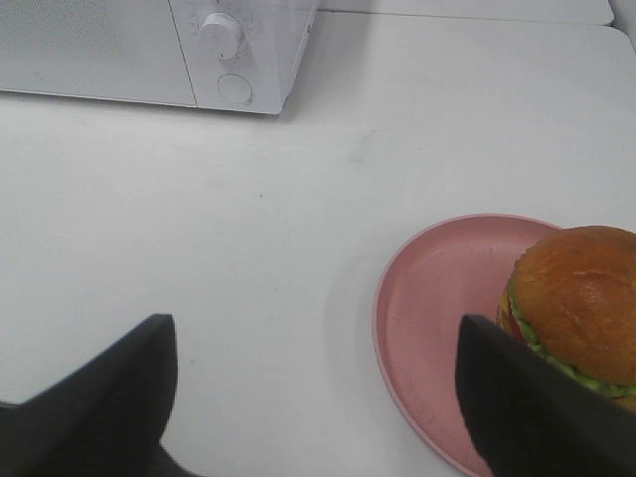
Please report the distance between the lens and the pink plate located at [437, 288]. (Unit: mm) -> 396 mm
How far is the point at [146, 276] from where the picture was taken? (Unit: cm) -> 41.8 cm
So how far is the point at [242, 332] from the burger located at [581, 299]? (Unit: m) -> 0.235 m
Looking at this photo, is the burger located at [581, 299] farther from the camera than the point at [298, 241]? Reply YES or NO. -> NO
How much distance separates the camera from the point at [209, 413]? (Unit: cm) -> 34.8 cm
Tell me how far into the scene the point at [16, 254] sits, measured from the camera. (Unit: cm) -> 43.7 cm
